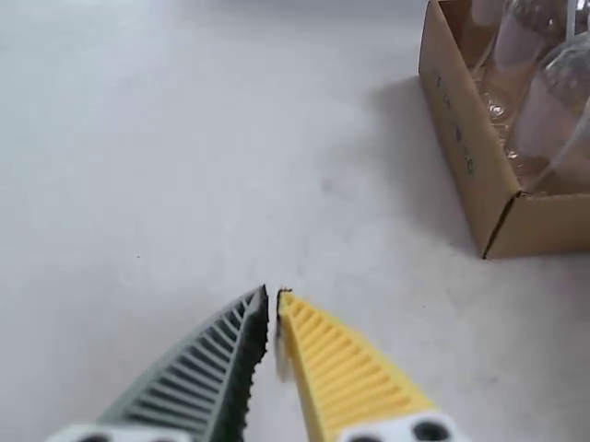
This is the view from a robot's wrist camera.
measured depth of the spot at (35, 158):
28 centimetres
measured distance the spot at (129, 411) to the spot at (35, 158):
26 centimetres
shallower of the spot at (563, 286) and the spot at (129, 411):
the spot at (129, 411)
